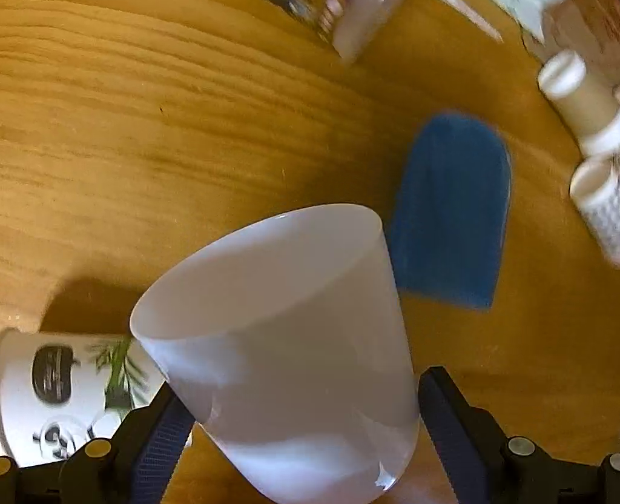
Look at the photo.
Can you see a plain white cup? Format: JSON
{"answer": true}
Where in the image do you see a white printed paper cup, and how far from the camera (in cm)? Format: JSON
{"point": [58, 391], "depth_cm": 11.0}
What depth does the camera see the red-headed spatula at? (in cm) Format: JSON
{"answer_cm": null}
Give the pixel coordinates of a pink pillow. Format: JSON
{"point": null}
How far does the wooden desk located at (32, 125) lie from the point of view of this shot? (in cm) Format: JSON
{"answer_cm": 15.4}
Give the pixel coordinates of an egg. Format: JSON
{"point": null}
